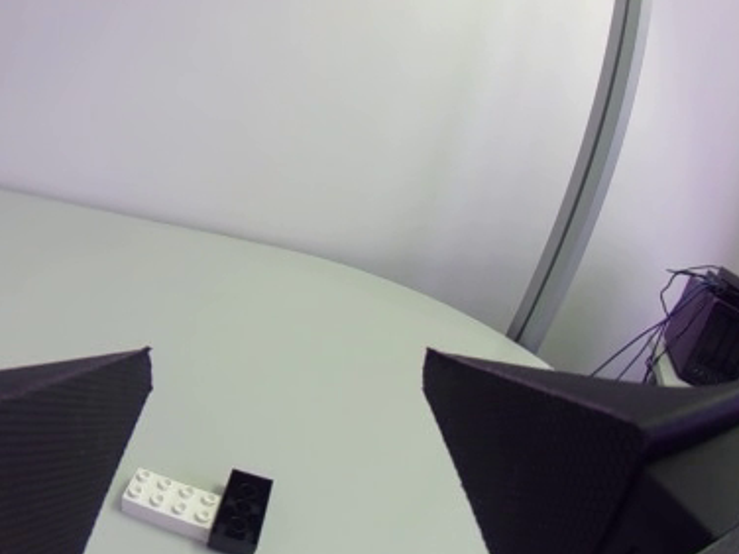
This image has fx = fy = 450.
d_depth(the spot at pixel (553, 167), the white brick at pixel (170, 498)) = 64.6 cm.
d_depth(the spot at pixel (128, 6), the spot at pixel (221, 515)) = 31.3 cm.
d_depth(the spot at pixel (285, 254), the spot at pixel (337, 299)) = 10.4 cm.
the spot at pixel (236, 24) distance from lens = 63.4 cm.
